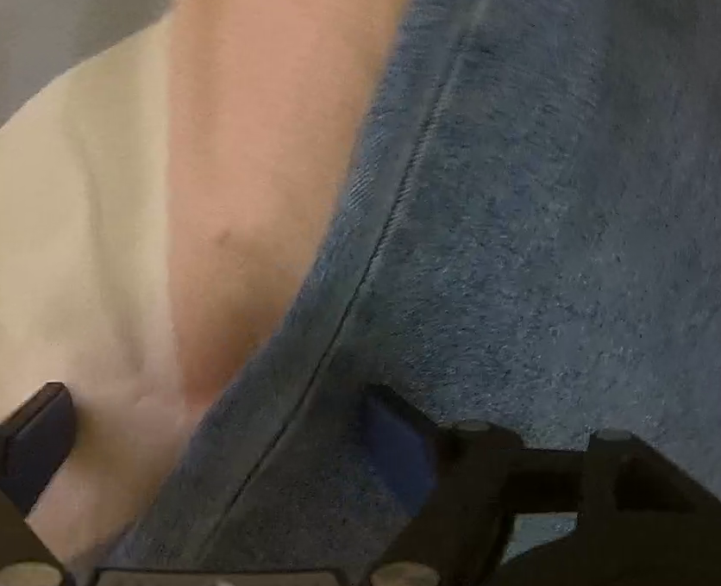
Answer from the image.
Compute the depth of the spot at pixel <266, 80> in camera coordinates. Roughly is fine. 143 millimeters.
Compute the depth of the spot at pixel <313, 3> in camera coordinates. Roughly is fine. 143 millimeters.
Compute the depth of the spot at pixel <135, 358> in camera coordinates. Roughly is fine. 139 millimeters.
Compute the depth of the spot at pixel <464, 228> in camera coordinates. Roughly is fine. 142 millimeters.
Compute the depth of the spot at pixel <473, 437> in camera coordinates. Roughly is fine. 101 millimeters.
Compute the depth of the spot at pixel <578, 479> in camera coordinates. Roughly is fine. 92 millimeters.
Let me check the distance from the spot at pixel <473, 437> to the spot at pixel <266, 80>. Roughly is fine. 93 millimeters.
